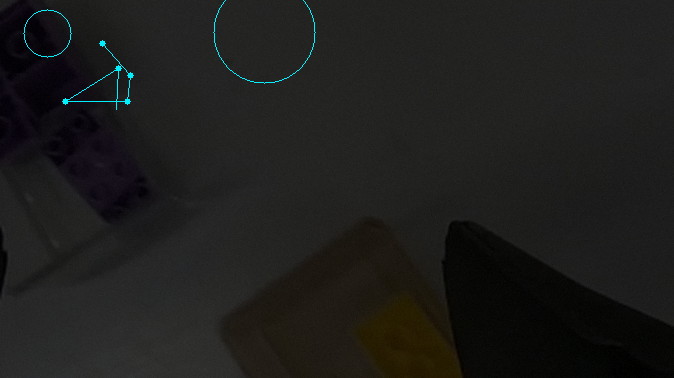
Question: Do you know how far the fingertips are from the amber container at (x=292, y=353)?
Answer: About 23.3 cm.

